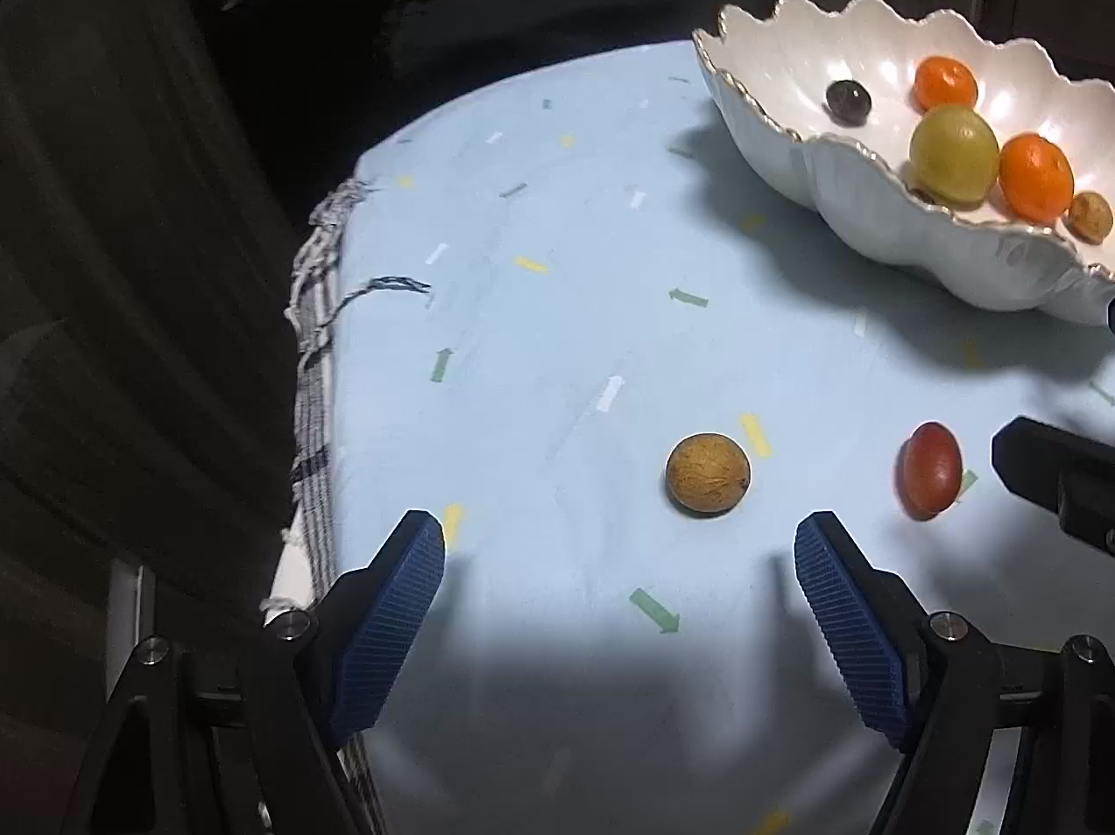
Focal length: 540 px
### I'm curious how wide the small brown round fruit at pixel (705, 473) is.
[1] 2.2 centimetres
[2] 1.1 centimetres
1

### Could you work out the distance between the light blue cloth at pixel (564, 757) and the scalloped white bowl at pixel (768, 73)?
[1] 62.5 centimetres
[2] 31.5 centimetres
2

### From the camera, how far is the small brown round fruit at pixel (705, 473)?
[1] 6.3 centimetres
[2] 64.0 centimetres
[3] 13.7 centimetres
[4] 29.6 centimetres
3

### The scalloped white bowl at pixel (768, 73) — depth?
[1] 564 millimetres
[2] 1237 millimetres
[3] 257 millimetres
3

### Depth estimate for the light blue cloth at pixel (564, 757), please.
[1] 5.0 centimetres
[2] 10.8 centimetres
2

